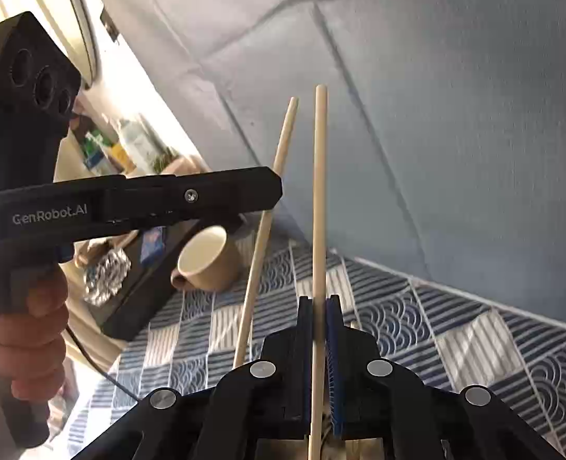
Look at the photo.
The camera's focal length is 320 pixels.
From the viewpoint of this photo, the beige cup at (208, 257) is 50.9 cm away.
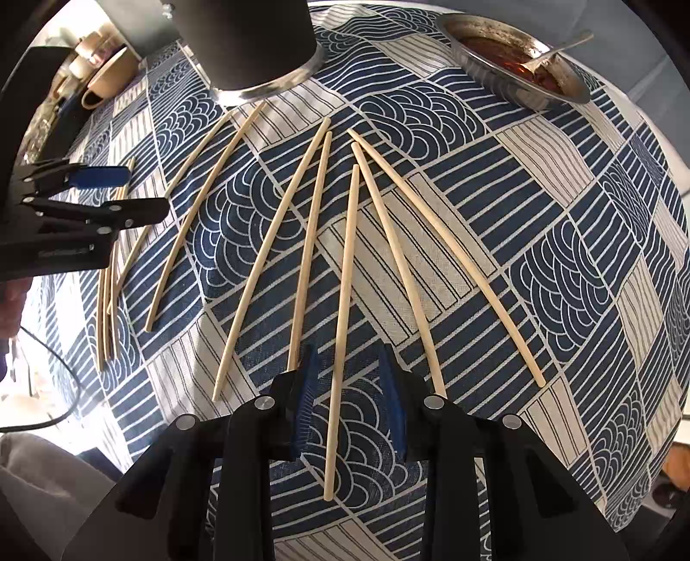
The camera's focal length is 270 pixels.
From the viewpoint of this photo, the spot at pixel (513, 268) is 12.6 cm away.
